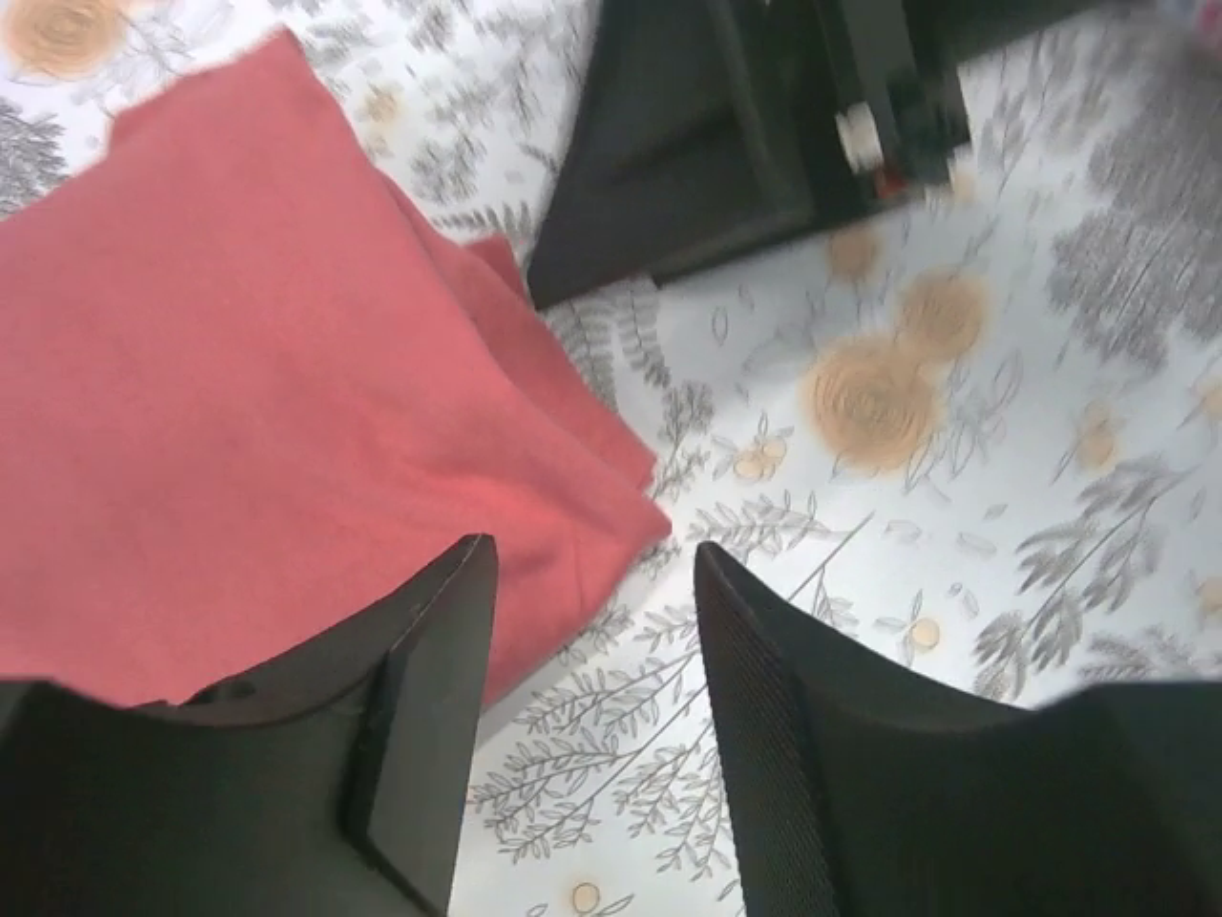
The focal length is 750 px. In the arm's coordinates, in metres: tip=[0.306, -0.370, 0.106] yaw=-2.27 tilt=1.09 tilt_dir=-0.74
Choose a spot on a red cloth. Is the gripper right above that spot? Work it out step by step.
Red cloth: pixel (273, 390)
Going straight down, the gripper lands at: (575, 577)
Offset right in the picture ~ -0.089 m
Offset up in the picture ~ 0.053 m
Picture right, in the arm's axes = (cos(yaw), sin(yaw)) = (cos(-2.27), sin(-2.27)) = (-0.644, -0.765)
Picture up, in the arm's axes = (-sin(yaw), cos(yaw)) = (0.765, -0.644)
Move = offset right * picture right + offset up * picture up = -0.089 * (-0.644, -0.765) + 0.053 * (0.765, -0.644) = (0.098, 0.034) m
New position = tip + move = (0.306, -0.370) + (0.098, 0.034) = (0.404, -0.336) m
Distance to move = sqrt(0.098**2 + 0.034**2) = 0.104 m
Lined up (within 0.02 m)? 0.104 >= 0.02, so no
